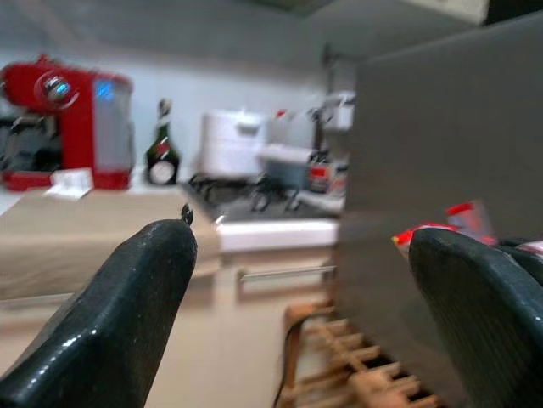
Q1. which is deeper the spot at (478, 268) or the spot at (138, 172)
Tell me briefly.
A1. The spot at (138, 172).

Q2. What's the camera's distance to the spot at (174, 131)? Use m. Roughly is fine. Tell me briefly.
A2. Estimated at 1.08 metres.

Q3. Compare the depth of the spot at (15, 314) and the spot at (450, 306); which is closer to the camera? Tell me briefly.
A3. The spot at (450, 306) sits closer.

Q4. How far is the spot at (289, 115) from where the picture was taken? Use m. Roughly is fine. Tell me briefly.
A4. Looks like 1.09 metres.

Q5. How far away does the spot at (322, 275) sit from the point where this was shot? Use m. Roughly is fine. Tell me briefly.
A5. 0.72 metres or so.

